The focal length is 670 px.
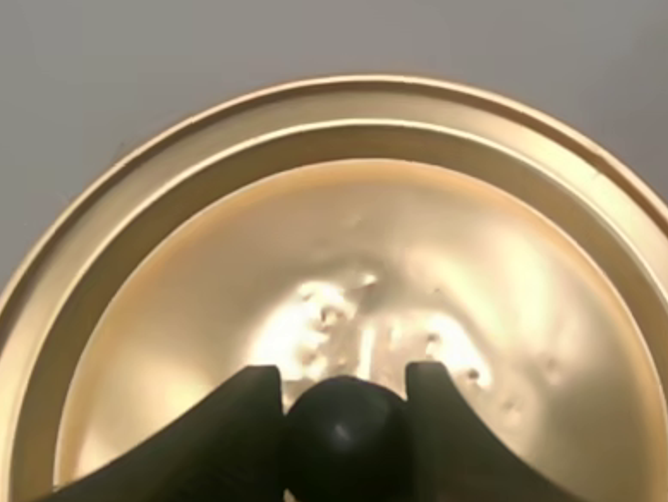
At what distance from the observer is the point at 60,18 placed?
8.38 inches

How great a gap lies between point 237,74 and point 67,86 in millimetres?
54

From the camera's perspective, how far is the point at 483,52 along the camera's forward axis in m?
0.26

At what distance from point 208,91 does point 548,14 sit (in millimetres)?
132

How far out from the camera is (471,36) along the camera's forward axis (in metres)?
0.25

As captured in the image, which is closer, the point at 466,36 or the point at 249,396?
the point at 249,396

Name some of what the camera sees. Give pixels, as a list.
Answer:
- lid [363,334]

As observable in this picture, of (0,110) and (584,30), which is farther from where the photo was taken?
(584,30)

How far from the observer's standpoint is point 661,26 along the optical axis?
0.881ft

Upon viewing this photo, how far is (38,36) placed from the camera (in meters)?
0.21

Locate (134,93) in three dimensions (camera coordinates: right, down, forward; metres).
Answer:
(-0.066, -0.053, 0.233)

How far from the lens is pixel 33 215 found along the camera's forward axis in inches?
9.82

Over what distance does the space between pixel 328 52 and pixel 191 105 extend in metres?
0.05

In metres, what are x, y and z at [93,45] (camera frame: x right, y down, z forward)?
(-0.075, -0.065, 0.220)

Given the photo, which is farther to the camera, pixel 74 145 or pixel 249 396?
pixel 74 145

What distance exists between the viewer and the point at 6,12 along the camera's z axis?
209 millimetres

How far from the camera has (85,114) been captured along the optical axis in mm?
233

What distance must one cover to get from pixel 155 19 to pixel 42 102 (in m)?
0.04
